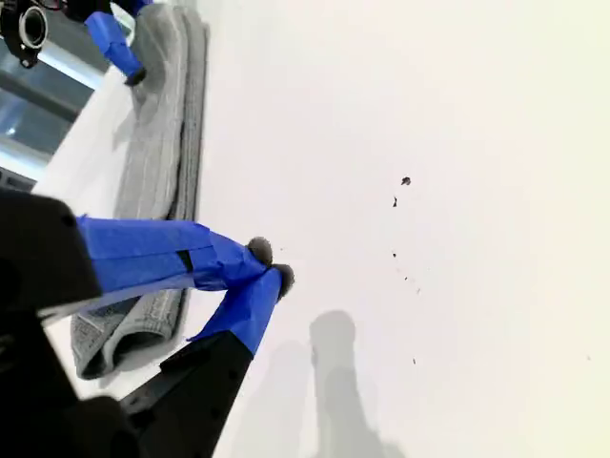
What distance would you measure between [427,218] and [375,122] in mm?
55

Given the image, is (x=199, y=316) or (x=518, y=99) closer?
(x=518, y=99)

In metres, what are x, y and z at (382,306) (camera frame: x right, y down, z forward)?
(0.025, 0.026, 0.144)

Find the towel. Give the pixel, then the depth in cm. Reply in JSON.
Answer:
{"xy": [163, 143], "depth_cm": 30.4}

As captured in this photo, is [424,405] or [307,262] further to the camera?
[307,262]

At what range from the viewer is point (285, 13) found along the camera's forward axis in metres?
0.275

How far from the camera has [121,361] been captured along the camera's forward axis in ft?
0.797

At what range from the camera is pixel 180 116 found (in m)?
0.305

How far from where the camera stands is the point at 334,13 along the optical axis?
0.767 feet

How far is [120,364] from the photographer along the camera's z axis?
24.3cm

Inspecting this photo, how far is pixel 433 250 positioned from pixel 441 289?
1.3 centimetres

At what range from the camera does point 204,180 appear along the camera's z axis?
10.34 inches

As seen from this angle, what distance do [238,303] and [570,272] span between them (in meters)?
0.085

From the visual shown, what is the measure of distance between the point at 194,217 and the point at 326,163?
0.100 m

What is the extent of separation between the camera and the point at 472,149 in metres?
0.141

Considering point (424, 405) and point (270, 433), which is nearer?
point (424, 405)

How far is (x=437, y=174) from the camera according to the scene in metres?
0.148

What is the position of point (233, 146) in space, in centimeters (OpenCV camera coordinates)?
(-4.4, -4.8, 25.4)
